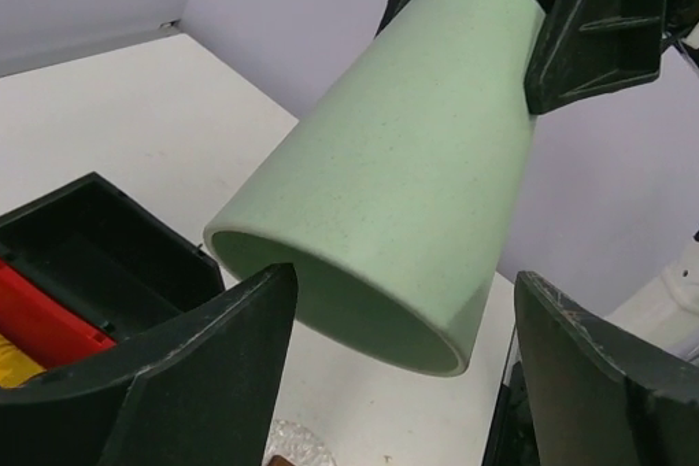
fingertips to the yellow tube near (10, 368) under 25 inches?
yes

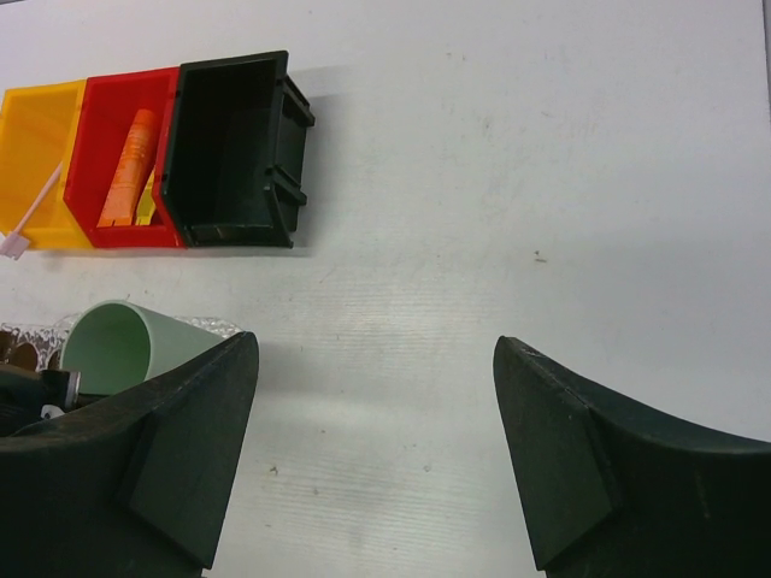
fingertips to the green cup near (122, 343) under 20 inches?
yes

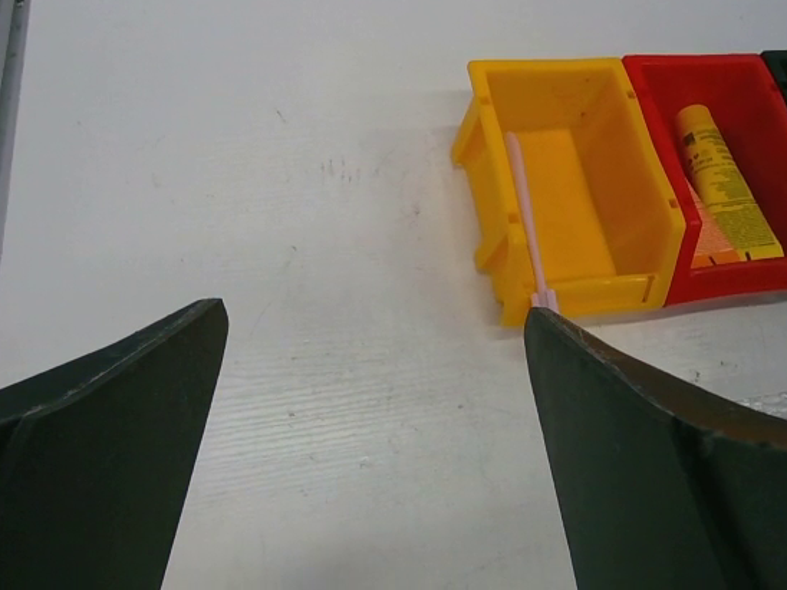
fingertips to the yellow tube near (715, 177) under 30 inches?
yes

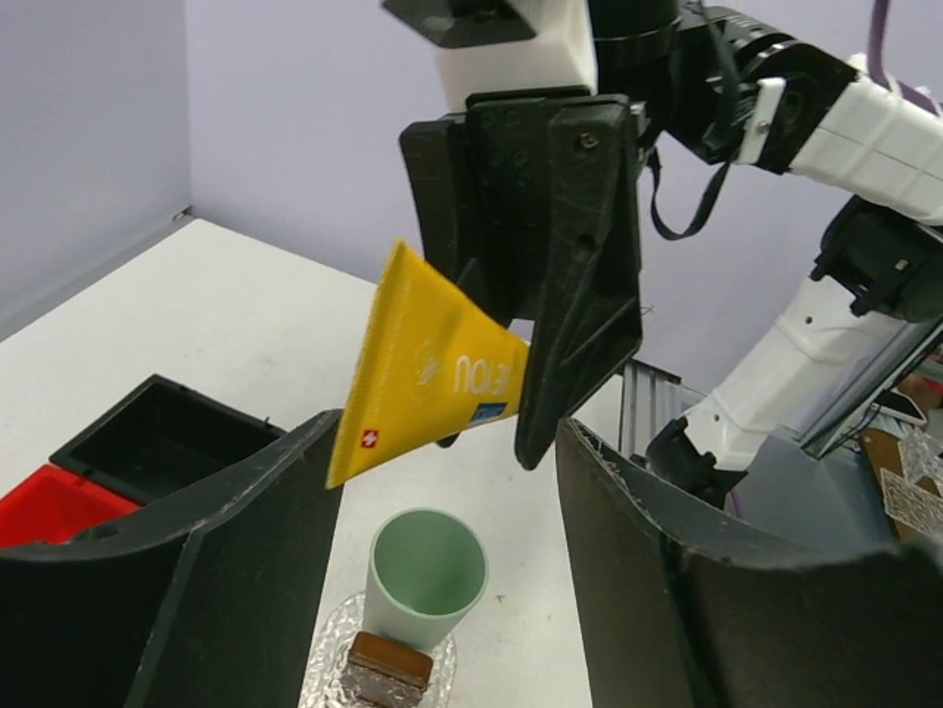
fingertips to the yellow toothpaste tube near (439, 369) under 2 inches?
yes

